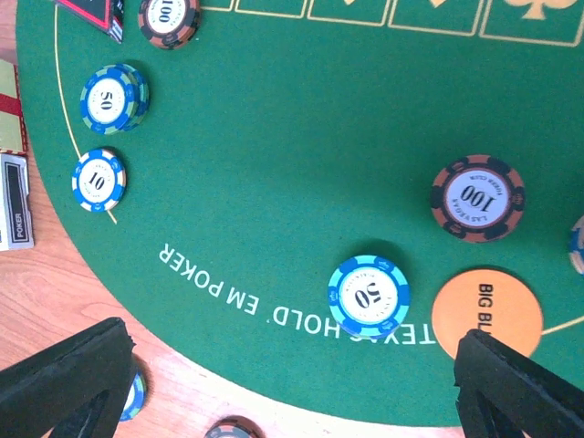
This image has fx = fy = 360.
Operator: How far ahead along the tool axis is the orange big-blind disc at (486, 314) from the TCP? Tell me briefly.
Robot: About 64 millimeters.
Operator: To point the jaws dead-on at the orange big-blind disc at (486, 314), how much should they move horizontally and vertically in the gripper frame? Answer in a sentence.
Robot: In gripper coordinates, pointing the fingers straight at the orange big-blind disc at (486, 314) calls for a shift of 91 millimeters right and 44 millimeters down.
